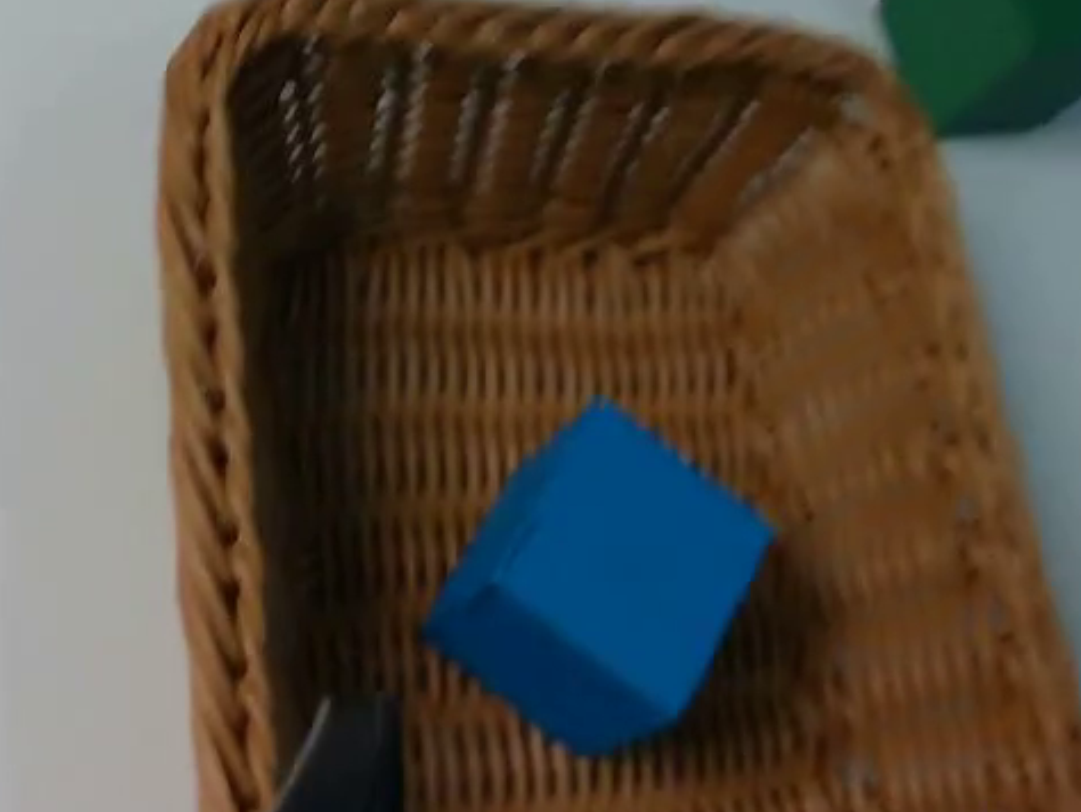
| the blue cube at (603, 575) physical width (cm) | 6.3 |
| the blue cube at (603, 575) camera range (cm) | 29.9 |
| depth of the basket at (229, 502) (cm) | 28.1 |
